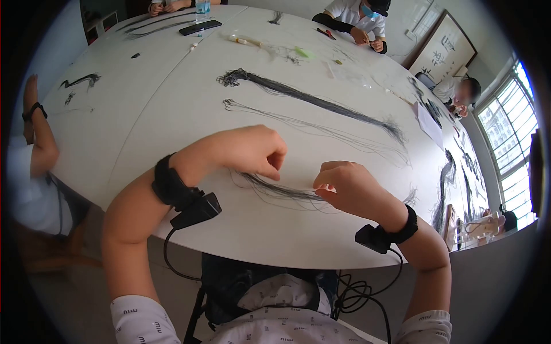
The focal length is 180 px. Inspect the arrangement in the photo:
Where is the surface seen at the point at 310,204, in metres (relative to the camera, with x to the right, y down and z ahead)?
(0.060, 0.054, 0.292)

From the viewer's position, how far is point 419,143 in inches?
17.88

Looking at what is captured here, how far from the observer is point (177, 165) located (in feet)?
0.56

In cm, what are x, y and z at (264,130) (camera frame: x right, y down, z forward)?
(-1.4, -5.4, 21.9)

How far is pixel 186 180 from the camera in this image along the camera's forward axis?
176 mm

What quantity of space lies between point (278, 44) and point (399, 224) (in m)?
0.61

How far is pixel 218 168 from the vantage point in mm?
181

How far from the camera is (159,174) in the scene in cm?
17.1

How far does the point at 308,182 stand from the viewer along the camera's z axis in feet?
1.00

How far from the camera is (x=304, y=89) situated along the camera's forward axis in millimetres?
400

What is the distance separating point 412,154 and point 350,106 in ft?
0.83

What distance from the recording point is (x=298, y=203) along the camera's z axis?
0.29 metres

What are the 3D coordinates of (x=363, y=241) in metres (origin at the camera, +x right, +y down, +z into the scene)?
(0.143, 0.111, 0.244)

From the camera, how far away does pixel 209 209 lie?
0.665 feet
